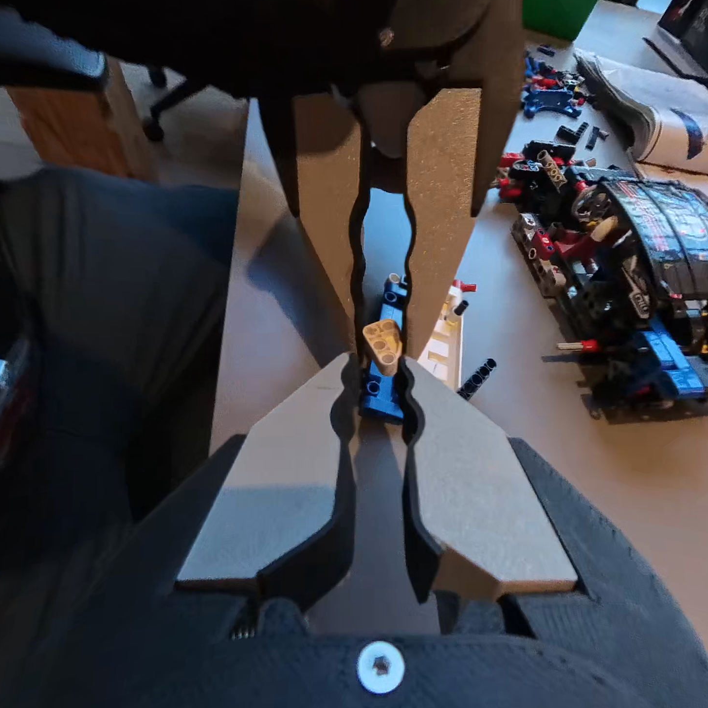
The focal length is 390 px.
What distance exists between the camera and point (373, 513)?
17.0 cm

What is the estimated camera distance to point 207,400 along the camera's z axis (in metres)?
0.43

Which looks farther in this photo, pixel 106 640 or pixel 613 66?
pixel 613 66

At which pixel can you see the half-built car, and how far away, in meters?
[660,295], 0.195 meters

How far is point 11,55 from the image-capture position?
13.72 inches

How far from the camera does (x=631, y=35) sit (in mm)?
666

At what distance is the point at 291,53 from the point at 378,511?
7.11 inches

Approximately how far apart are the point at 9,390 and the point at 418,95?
0.28 meters

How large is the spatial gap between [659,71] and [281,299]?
2.304ft

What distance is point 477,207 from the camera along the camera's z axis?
14.6 centimetres

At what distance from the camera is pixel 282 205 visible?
290 millimetres

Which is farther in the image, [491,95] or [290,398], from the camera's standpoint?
[491,95]

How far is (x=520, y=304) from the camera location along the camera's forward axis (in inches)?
10.44

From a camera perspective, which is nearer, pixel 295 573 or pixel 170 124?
pixel 295 573

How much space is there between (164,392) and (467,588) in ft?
1.21

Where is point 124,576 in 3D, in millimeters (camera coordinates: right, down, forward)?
(-37, 37, 63)

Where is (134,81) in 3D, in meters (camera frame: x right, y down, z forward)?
(-0.829, -1.019, 1.686)

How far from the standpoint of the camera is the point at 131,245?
38.0 centimetres
